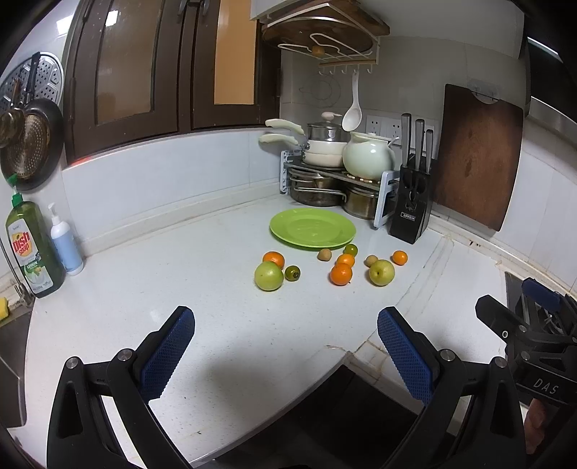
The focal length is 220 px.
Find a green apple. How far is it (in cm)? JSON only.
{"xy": [381, 272], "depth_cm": 37.6}
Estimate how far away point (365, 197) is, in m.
0.63
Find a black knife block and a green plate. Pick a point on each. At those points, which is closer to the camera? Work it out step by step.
Black knife block: pixel (411, 215), depth ≈ 51.9 cm
Green plate: pixel (319, 228), depth ≈ 58.6 cm
Depths: 51.9 < 58.6
Closer: black knife block
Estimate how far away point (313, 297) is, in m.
0.37
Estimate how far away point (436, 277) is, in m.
0.41
